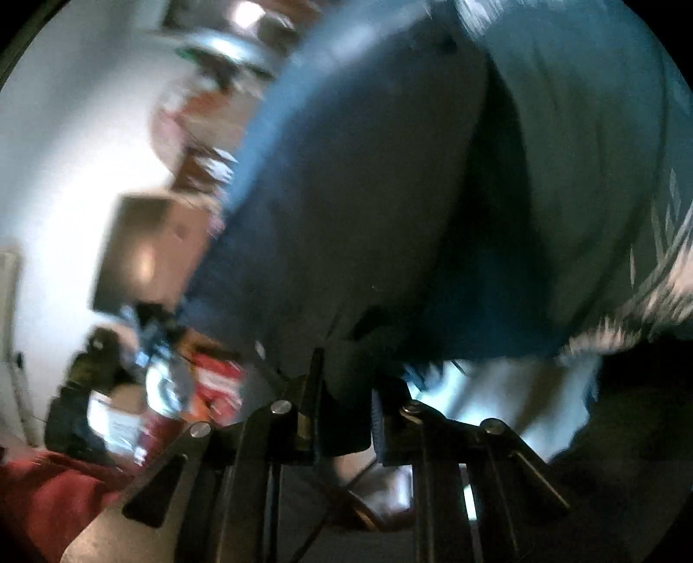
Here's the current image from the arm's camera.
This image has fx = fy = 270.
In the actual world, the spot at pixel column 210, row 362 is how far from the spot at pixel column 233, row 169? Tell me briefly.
approx 3.1 ft
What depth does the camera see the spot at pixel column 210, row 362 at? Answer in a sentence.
I'd estimate 4.0 ft.
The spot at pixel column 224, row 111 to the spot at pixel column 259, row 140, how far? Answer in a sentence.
They're about 4.2 ft apart.
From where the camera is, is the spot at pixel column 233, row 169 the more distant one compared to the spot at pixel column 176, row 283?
no
